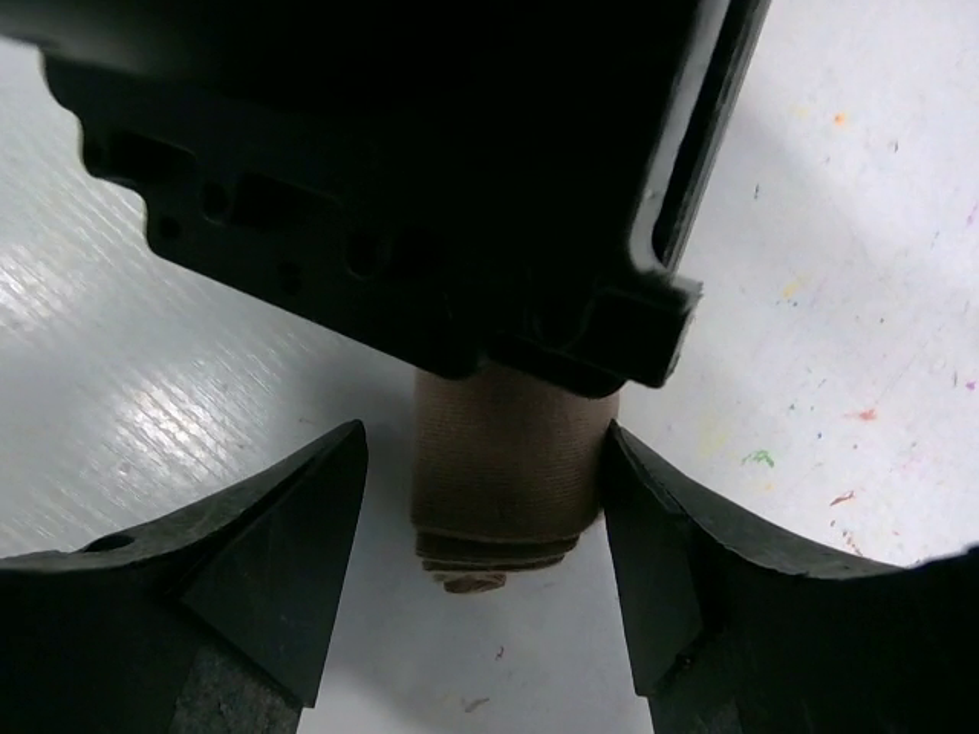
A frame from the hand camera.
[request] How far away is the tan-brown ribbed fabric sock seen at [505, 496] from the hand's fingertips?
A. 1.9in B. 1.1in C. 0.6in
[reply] B
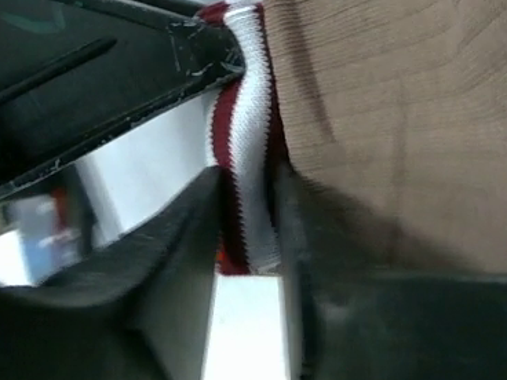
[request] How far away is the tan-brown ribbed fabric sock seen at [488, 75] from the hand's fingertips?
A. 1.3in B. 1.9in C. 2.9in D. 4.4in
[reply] C
